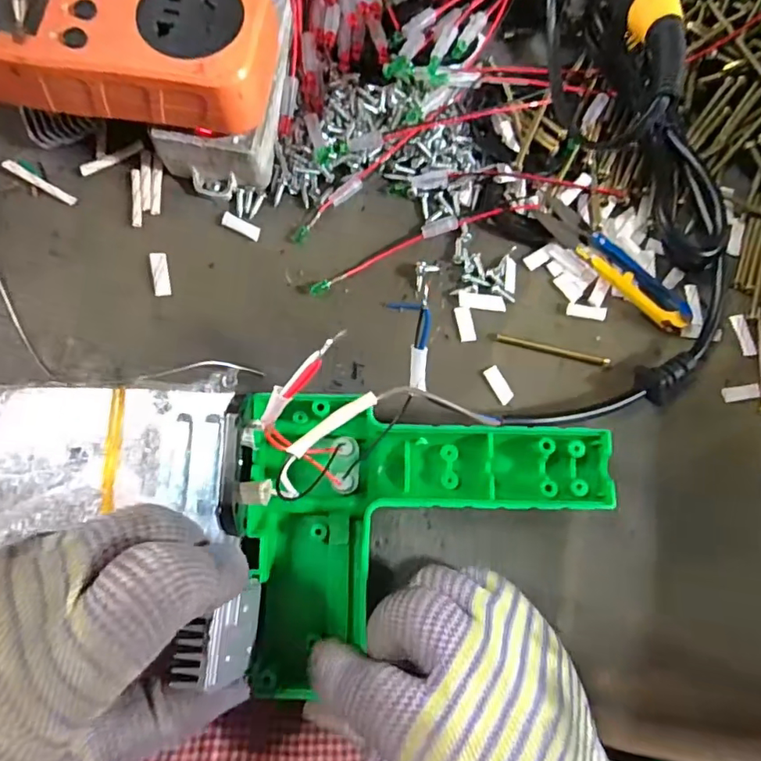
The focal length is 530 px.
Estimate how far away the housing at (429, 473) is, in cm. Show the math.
Opposite edges: (247, 509), (613, 509)
True size ≈ 15.7 cm
Apparent size = 613 − 247 = 366 px
Distance from the camera = focal length × true size ÷ apparent size = 530 × 15.7 ÷ 366 = 22.7 cm
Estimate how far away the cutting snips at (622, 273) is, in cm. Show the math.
Opposite edges: (542, 206), (687, 327)
True size ≈ 9.8 cm
Apparent size = √((687 − 542)² + (327 − 206)²) = 189 px
Distance from the camera = focal length × true size ÷ apparent size = 530 × 9.8 ÷ 189 = 27.5 cm
